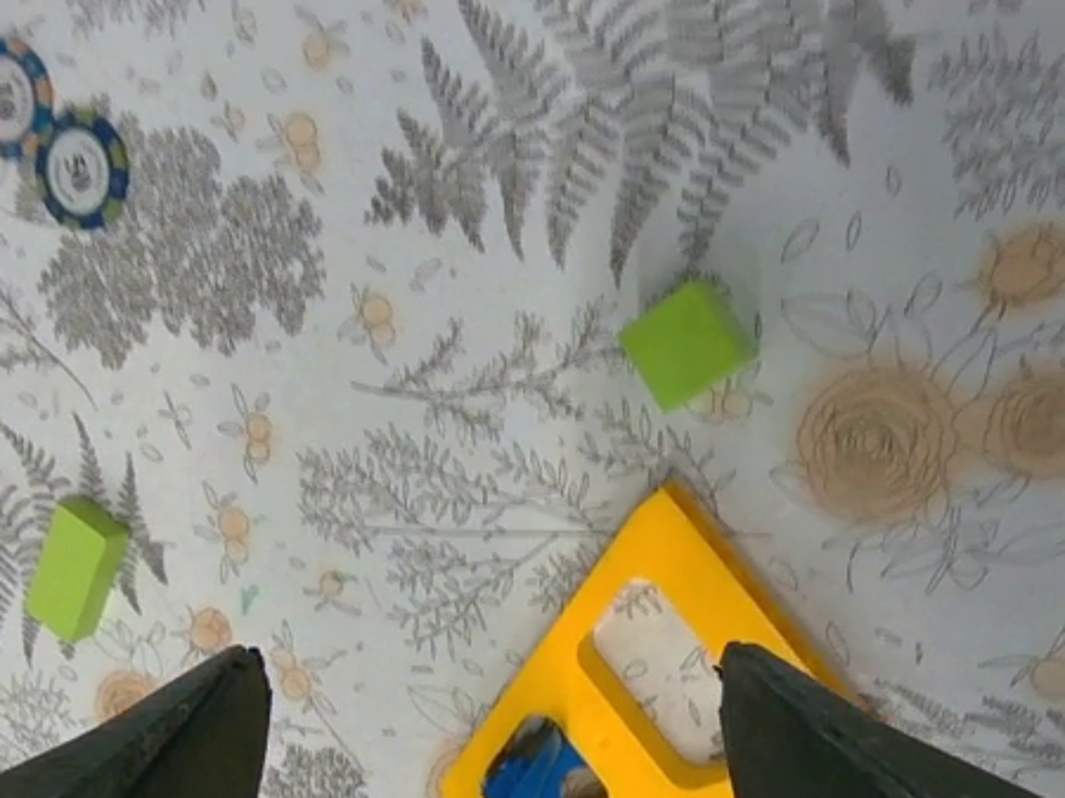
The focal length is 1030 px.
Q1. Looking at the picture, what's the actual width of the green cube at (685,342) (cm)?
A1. 2.7 cm

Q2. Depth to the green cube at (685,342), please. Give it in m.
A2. 0.263 m

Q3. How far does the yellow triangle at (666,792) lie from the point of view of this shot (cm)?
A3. 30.3 cm

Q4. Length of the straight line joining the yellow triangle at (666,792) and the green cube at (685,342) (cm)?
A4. 13.2 cm

